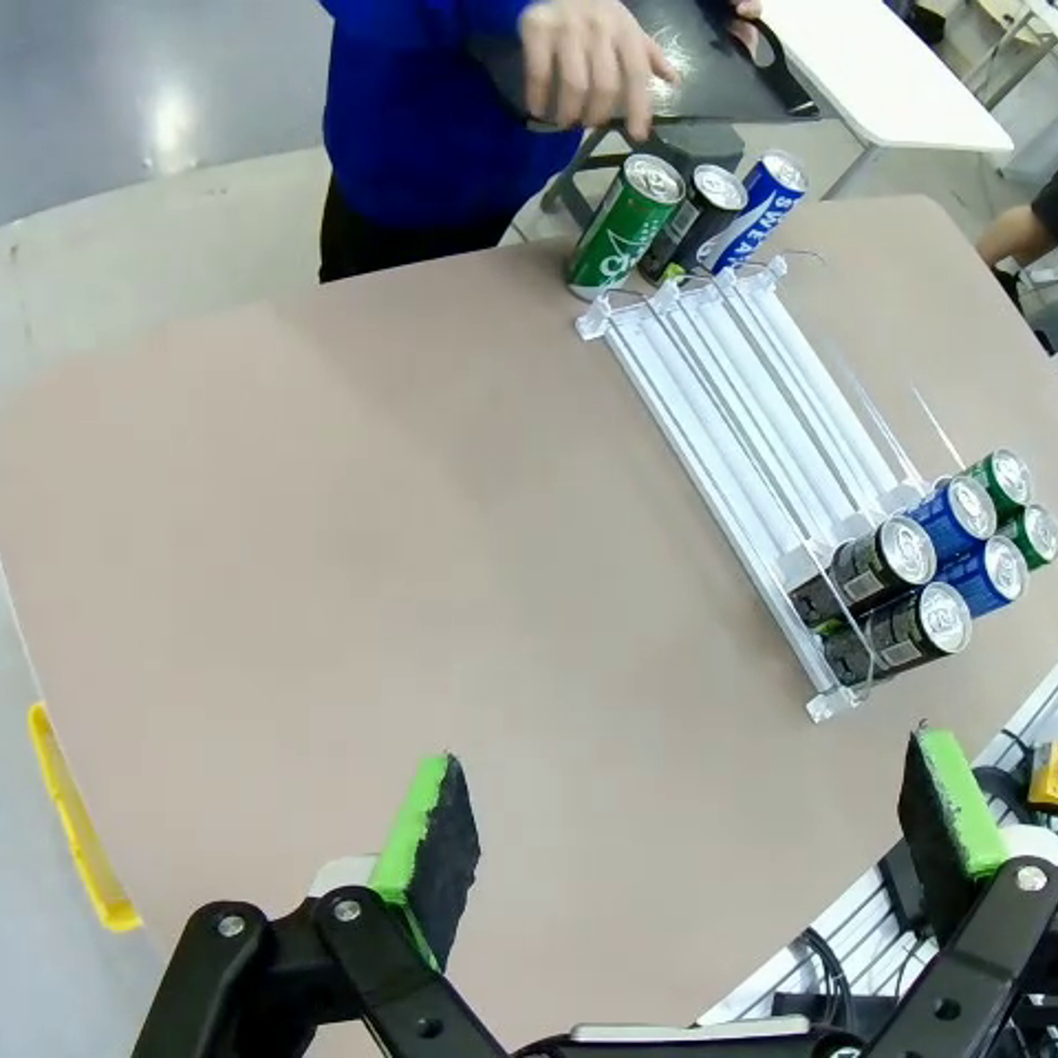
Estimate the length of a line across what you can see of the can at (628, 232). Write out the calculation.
Physical size ≈ 5.0 cm
Opposite edges: (596, 213), (650, 245)
Size in the image = √((650 − 596)² + (245 − 213)²) = 63 px
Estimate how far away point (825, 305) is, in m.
0.811
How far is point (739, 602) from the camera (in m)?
0.617
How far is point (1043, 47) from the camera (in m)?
2.777
